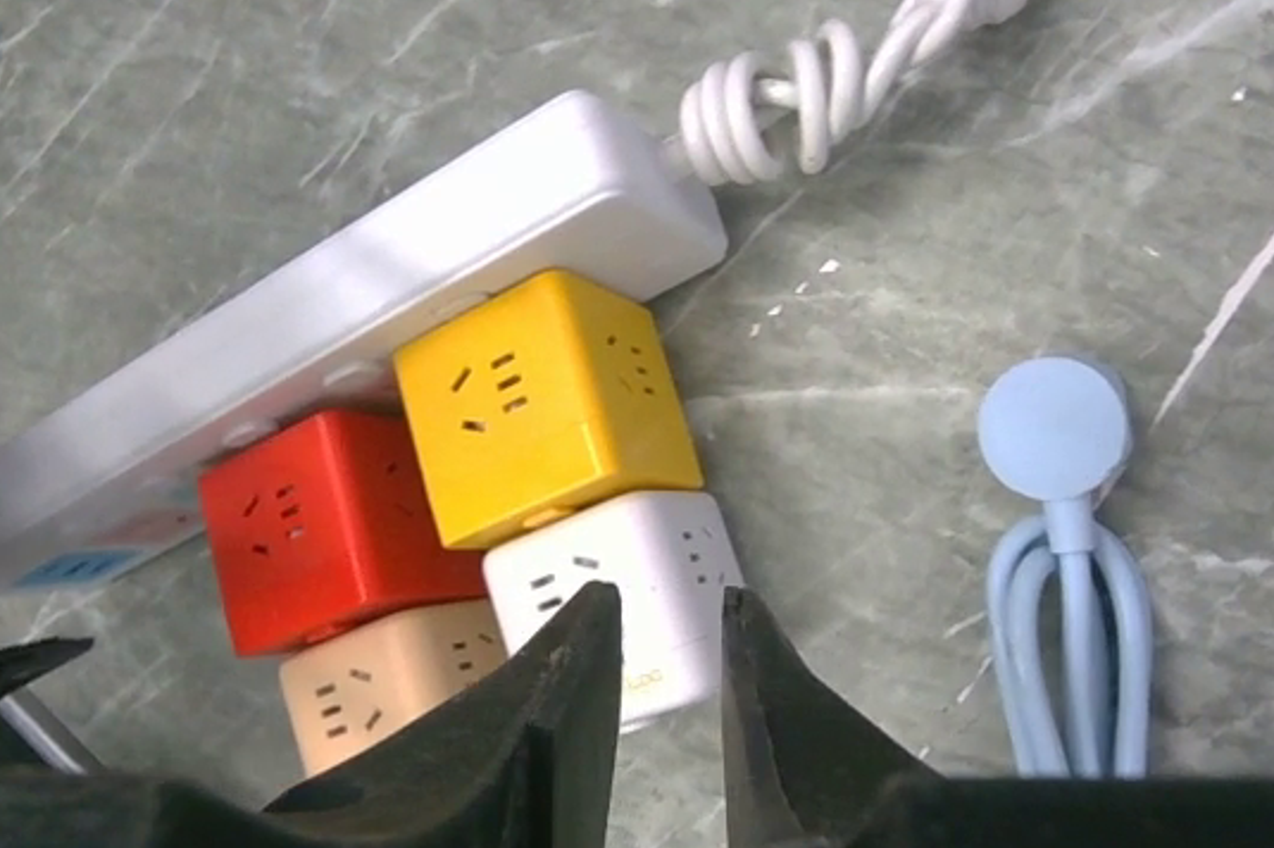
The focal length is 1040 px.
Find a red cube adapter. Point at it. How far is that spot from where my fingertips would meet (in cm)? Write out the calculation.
Where the fingertips would meet: at (666, 604), depth ≈ 14.9 cm
Red cube adapter: at (320, 527), depth ≈ 29.9 cm
Ahead = object depth - fingertip depth = 29.9 - 14.9 = 15.0 cm
Right of the fingertips ≈ -10.6 cm
Down from the fingertips ≈ -0.3 cm
Distance = √(ahead² + right² + down²) = √(15.0² + (-10.6)² + (-0.3)²) = 18.4 cm
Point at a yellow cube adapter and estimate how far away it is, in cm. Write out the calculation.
Position in the image: (536, 384)
Opposite edges: (412, 439), (666, 367)
Apparent size = √((666 - 412)² + (439 - 367)²) = 264 px
Physical size ≈ 7.5 cm
Depth = focal length · physical size / apparent size = 1040 · 7.5 / 264 = 29.5 cm
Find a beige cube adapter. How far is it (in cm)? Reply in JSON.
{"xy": [370, 680], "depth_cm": 30.2}
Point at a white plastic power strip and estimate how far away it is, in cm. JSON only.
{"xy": [572, 198], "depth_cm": 24.9}
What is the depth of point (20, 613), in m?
0.440
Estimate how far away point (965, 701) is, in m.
0.299
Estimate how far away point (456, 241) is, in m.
0.261
